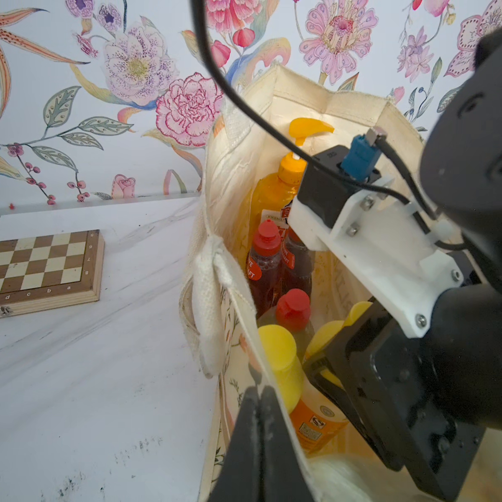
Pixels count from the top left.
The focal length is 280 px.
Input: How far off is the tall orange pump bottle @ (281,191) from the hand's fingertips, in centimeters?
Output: 26.8
